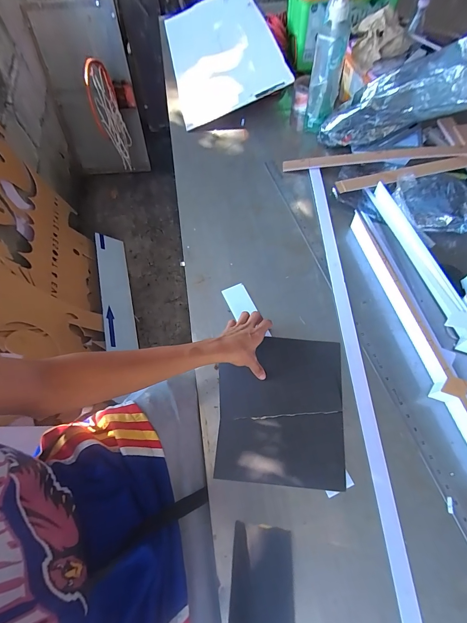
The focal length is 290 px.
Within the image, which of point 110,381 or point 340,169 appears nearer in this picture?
point 110,381

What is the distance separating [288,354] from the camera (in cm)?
58.7

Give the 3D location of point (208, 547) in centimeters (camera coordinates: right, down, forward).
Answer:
(-4.1, 39.4, 43.6)

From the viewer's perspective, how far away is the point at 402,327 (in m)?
0.62

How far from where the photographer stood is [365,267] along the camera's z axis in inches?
28.05

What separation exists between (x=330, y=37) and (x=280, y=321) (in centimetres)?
67.8

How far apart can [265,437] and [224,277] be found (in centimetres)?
36.8

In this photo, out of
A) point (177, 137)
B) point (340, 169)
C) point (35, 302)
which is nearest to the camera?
point (340, 169)

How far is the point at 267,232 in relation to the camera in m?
0.76

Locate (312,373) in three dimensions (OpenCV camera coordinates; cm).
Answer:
(15.7, 12.9, 56.5)

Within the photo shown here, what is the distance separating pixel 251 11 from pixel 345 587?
163.3 centimetres

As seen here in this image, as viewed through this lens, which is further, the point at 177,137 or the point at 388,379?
the point at 177,137

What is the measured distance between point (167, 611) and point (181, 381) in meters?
0.34

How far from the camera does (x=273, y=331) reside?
2.021 ft

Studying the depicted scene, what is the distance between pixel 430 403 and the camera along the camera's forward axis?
527mm

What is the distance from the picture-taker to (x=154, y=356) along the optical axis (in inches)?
17.29

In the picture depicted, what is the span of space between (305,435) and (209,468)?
0.598ft

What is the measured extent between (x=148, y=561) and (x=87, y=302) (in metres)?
1.32

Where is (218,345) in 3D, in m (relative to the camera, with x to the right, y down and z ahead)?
(-0.023, 0.062, 0.486)

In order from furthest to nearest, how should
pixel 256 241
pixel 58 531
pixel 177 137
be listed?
pixel 177 137, pixel 256 241, pixel 58 531

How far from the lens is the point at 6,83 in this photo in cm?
157.8

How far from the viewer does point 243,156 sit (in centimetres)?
92.4

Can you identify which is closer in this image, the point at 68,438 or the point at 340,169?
the point at 68,438
